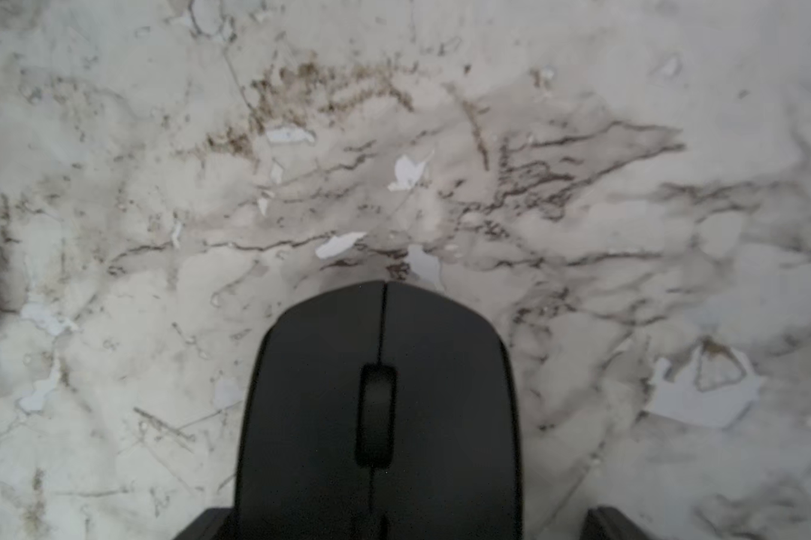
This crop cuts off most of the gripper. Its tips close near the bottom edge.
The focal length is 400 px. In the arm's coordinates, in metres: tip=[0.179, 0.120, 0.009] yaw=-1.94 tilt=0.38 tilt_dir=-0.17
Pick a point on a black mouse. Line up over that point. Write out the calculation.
Black mouse: at (374, 448)
Where the gripper would land: (420, 539)
Offset right in the image ≈ -0.009 m
Offset up in the image ≈ 0.026 m
Image right, in the arm's axes = (cos(yaw), sin(yaw)) = (cos(-1.94), sin(-1.94)) = (-0.361, -0.933)
Image up, in the arm's axes = (-sin(yaw), cos(yaw)) = (0.933, -0.361)
Move = offset right * image right + offset up * image up = -0.009 * (-0.361, -0.933) + 0.026 * (0.933, -0.361) = (0.028, -0.001) m
Goal = tip + move = (0.179, 0.120) + (0.028, -0.001) = (0.207, 0.119) m
Distance to move = sqrt(0.028^2 + (-0.001)^2) = 0.028 m
Lined up already (within 0.02 m)? 0.028 >= 0.02, so no
